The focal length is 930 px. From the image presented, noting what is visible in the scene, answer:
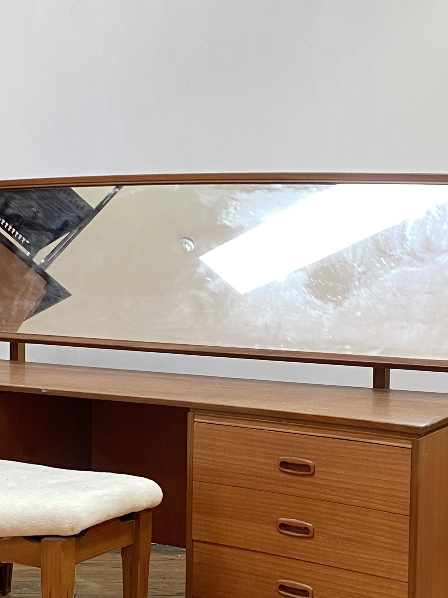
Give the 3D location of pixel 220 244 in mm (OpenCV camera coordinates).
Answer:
(-10, -136, 2359)

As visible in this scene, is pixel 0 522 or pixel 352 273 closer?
pixel 0 522

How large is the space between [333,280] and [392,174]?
0.90 feet

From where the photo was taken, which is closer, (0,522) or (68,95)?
(0,522)

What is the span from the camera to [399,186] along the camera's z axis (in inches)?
86.3

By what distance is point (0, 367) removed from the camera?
8.00 feet

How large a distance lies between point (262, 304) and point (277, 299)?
4 cm

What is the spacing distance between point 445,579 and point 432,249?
742mm

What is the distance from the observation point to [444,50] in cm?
296

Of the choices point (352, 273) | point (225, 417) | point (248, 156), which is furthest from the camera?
point (248, 156)

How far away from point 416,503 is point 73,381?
899 millimetres

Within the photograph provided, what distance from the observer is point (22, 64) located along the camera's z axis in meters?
3.08

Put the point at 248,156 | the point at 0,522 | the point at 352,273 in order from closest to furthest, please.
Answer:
the point at 0,522 < the point at 352,273 < the point at 248,156

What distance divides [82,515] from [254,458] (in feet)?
1.33

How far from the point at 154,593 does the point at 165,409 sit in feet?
1.94

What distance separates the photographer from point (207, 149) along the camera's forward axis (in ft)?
9.96

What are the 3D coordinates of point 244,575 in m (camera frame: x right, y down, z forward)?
(0.04, 0.56, 1.84)

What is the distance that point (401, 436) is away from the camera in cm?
165

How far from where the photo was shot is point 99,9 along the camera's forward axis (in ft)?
10.1

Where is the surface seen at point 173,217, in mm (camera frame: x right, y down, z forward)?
(-134, -211, 2441)

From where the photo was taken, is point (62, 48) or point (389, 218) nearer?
point (389, 218)

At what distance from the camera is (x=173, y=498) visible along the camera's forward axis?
2365 millimetres

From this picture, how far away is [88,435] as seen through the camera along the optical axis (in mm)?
2521
